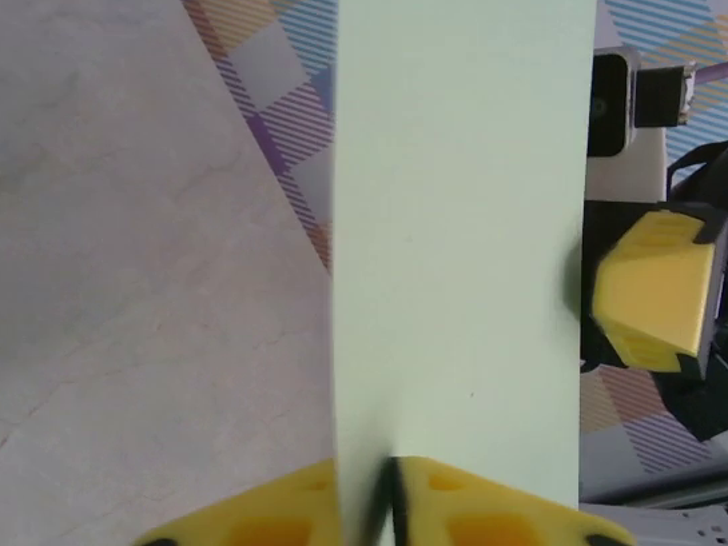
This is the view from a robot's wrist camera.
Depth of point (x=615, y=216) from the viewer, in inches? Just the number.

8.4

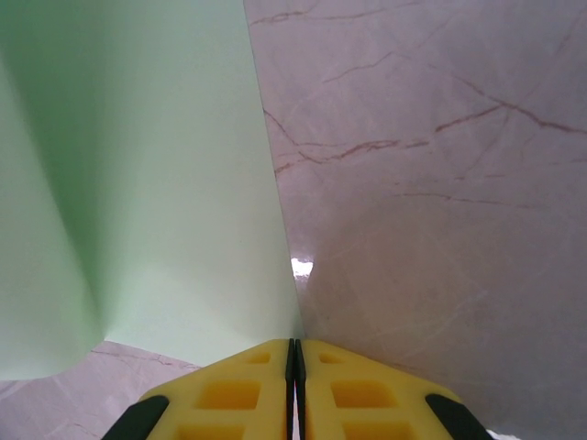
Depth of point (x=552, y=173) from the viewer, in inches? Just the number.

2.1

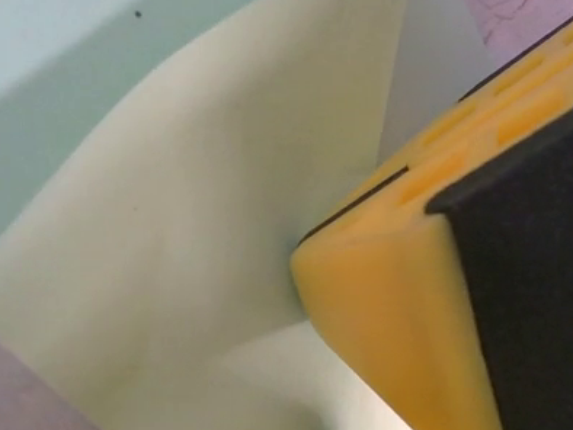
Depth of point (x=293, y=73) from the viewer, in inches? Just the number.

3.6

